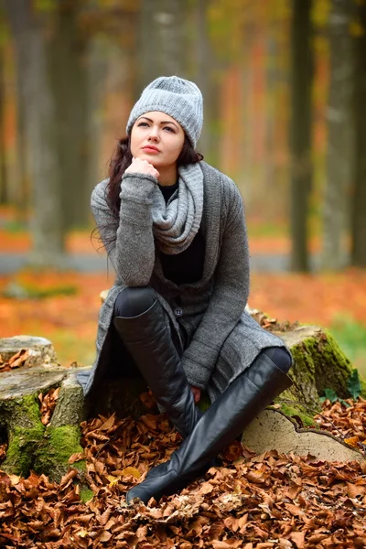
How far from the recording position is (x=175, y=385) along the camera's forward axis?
256 inches

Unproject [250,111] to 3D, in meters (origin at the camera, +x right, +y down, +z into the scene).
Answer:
(3.31, -8.03, 64.41)

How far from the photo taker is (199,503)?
18.6 ft

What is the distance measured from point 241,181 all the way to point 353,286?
44747mm

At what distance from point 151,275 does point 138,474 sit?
1.00 meters

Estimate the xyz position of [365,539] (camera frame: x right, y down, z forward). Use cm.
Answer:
(72, 105, 520)

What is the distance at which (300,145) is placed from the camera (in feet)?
71.0

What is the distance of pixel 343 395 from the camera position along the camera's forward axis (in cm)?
832

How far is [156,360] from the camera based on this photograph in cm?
637

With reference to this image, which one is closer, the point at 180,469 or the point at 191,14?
the point at 180,469

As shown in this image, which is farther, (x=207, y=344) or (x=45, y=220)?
(x=45, y=220)

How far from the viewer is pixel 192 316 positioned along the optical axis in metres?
7.03

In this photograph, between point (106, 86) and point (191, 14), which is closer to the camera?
point (191, 14)

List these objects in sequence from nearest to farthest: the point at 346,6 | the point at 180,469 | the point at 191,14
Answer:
the point at 180,469
the point at 346,6
the point at 191,14

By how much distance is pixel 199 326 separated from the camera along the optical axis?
6889mm

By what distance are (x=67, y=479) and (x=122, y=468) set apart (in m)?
0.44

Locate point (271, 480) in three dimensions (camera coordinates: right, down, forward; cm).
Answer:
(41, 95, 606)

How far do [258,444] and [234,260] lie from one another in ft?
3.16

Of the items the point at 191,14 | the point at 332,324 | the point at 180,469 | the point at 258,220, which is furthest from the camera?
the point at 258,220

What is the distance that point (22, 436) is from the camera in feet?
21.5

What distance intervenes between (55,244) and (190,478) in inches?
676

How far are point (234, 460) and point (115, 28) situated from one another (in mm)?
26266

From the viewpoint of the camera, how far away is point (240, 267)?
688cm
